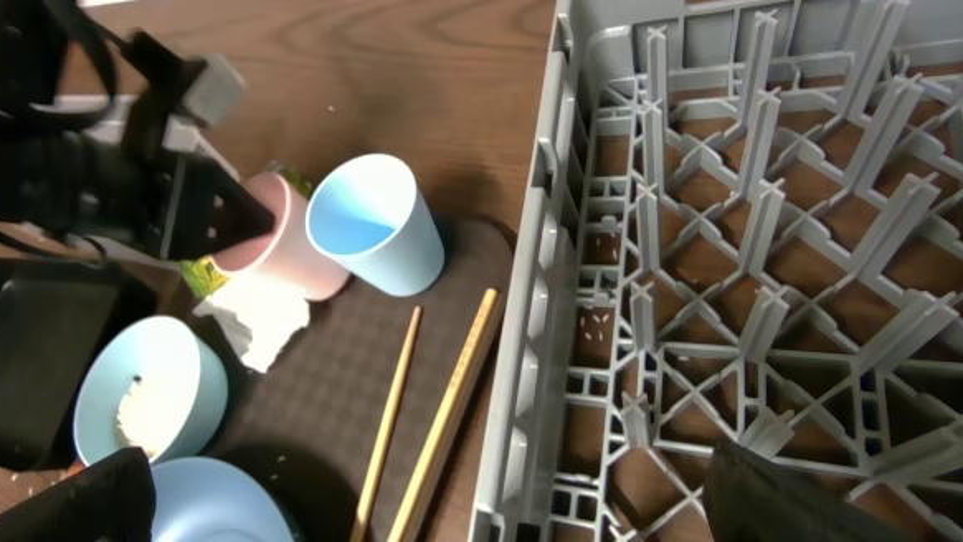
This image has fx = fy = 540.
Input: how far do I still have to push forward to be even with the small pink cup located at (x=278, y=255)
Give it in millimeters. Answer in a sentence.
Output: For the fingertips to be even with the small pink cup located at (x=278, y=255), the arm must advance 259 mm.
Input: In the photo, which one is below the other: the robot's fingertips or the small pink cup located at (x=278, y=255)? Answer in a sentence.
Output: The robot's fingertips appear below the small pink cup located at (x=278, y=255) in the photo.
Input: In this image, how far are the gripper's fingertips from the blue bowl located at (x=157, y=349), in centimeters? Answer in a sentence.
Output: The separation between the fingertips and the blue bowl located at (x=157, y=349) measures 40.4 cm.
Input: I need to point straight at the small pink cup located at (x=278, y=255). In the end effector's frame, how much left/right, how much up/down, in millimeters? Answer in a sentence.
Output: The sideways and vertical offset from the gripper's axis to the small pink cup located at (x=278, y=255) is 103 mm to the left and 52 mm down.
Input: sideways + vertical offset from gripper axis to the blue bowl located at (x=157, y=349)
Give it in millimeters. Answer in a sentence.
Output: Aligning the claw with the blue bowl located at (x=157, y=349) in gripper coordinates takes 225 mm to the left and 149 mm down.
